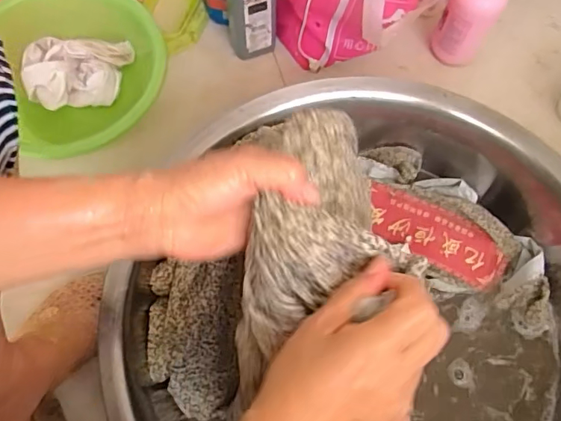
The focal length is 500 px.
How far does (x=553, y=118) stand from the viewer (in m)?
0.763

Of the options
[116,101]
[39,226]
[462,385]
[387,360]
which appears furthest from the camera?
[116,101]

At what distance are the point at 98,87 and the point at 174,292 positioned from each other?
1.209 feet

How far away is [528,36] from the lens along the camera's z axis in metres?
0.795

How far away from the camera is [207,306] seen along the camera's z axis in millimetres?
503

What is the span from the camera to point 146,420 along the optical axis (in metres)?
0.507

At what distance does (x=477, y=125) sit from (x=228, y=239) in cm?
37.3

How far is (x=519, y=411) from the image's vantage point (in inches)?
22.16

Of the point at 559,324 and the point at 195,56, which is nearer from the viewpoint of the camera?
the point at 559,324

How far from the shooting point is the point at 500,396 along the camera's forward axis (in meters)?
0.570

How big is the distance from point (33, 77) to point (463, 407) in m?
0.703

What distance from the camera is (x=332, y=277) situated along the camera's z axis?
0.329 metres

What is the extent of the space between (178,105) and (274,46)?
17.3cm

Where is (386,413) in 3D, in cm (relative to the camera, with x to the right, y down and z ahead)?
(6.3, 12.0, 29.4)

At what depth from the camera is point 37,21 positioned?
2.405ft

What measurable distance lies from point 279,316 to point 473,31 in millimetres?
544

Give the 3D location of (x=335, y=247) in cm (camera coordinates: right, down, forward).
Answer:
(3.6, 2.5, 33.0)

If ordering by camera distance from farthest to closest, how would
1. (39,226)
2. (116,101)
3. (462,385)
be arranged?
(116,101), (462,385), (39,226)

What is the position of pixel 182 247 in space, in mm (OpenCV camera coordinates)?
(-67, 25, 341)

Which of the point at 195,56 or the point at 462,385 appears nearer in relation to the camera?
the point at 462,385

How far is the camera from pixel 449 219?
2.052 ft

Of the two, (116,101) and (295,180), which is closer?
(295,180)

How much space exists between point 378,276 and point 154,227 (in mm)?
148
